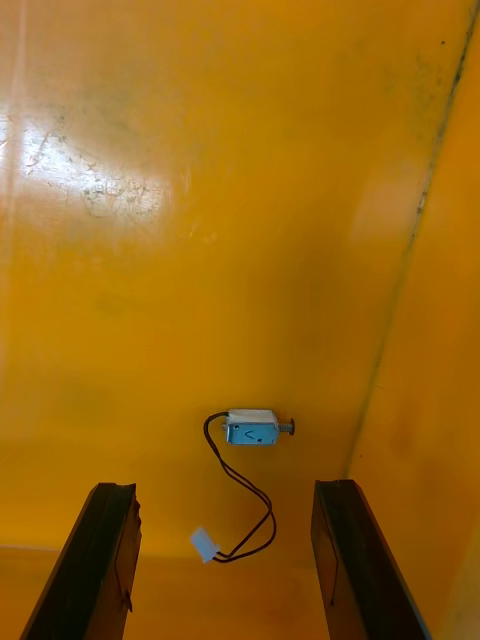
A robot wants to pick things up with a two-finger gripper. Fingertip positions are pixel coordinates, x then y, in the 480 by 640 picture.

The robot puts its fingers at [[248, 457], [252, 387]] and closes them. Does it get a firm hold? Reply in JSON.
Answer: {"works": true}

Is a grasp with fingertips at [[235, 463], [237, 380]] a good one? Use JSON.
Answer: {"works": true}

